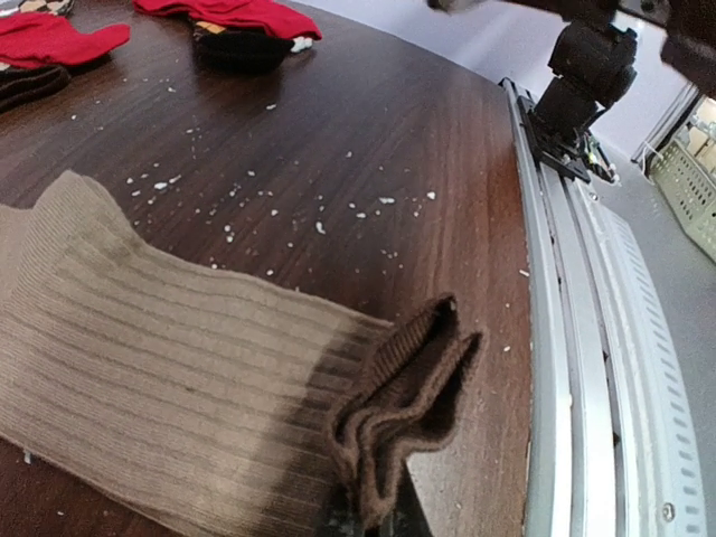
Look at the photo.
**Question:** For which would a laser rangefinder at the camera measure a longer light flight time: the red sock located at x=276, y=19 or the plain tan ribbed fabric sock located at x=180, y=383?
[a] the plain tan ribbed fabric sock [b] the red sock
**Answer:** [b] the red sock

**Question:** Which of the plain tan ribbed fabric sock located at x=180, y=383 or the red sock located at x=276, y=19 survives longer if the picture is cropped upward from its bottom?
[a] the red sock [b] the plain tan ribbed fabric sock
**Answer:** [a] the red sock

**Question:** If the photo is revealed on screen with a downward wipe, which of the plain tan ribbed fabric sock located at x=180, y=383 or the red sock located at x=276, y=19 shows up first?
[a] the plain tan ribbed fabric sock [b] the red sock
**Answer:** [b] the red sock

